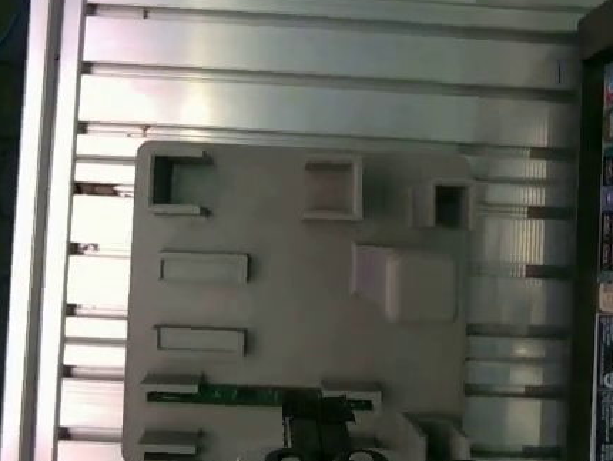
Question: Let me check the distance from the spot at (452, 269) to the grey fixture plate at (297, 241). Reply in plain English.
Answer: Just about 148 millimetres.

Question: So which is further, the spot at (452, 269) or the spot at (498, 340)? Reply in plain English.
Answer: That would be the spot at (498, 340).

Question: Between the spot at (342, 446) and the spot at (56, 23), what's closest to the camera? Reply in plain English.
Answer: The spot at (342, 446).

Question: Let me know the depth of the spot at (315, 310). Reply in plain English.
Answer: Roughly 363 millimetres.

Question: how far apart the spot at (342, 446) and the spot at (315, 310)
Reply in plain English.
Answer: Around 232 millimetres.

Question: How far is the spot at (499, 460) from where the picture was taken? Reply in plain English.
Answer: Estimated at 382 millimetres.

